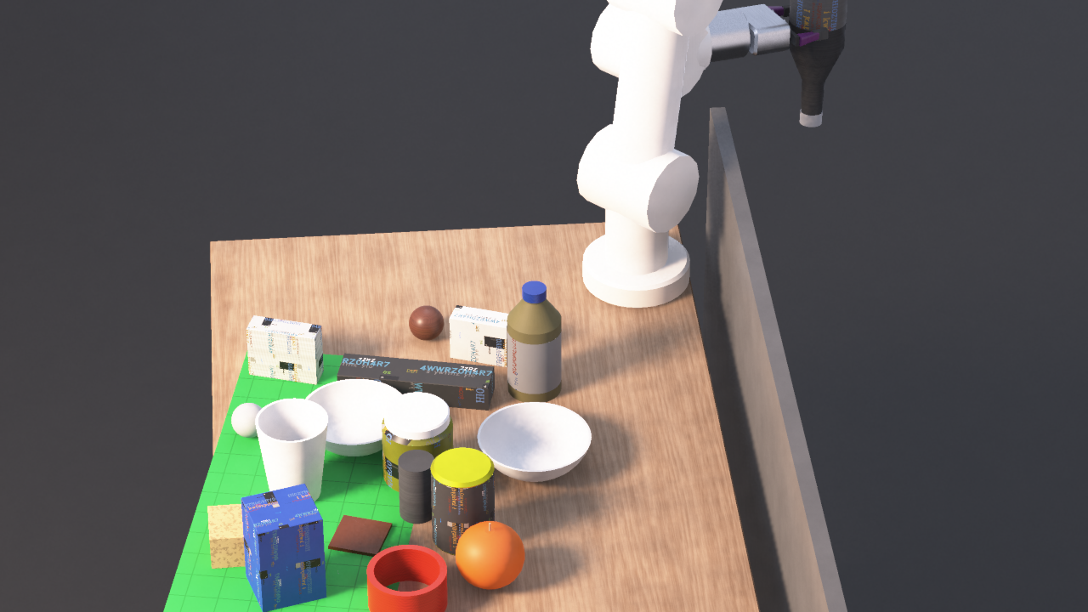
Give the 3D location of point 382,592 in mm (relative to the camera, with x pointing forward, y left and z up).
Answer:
(3892, 184, -325)

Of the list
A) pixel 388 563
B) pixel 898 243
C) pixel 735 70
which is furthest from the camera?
pixel 735 70

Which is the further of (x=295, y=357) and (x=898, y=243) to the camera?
(x=898, y=243)

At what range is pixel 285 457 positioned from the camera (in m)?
4.034

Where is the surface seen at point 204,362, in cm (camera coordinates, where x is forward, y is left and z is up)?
(559.8, 55.4, -9.2)

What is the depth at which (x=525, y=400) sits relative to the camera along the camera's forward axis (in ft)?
13.966

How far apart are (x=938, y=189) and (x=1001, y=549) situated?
98.7 centimetres

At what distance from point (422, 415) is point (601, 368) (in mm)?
331

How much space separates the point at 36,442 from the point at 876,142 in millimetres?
1649

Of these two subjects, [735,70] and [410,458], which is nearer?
[410,458]

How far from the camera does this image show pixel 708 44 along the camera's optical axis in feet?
14.677

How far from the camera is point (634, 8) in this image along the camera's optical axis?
424.1 cm

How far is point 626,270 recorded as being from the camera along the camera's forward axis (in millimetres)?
4422

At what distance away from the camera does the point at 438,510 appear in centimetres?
398.8

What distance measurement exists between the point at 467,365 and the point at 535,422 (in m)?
0.131

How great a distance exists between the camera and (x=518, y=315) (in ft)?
13.789

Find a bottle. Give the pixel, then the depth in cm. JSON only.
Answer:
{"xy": [816, 52], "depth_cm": 455.6}

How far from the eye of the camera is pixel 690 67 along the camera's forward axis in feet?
14.672

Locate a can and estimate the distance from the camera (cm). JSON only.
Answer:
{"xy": [460, 495], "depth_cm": 395.8}
